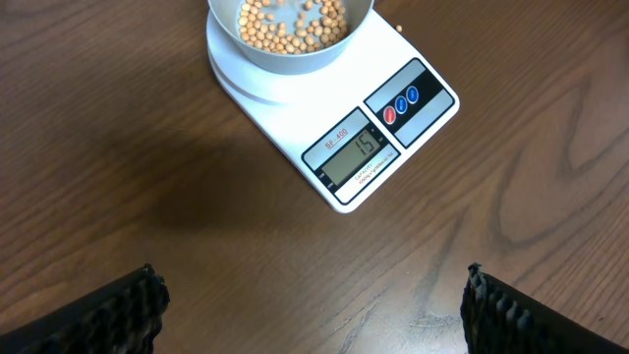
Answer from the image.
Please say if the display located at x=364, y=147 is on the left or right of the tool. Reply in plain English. Right for the display located at x=364, y=147.
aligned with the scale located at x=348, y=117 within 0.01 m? No.
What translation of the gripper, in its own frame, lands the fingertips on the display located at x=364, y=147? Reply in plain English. The gripper should go 0.040 m right, 0.024 m down and 0.182 m forward.
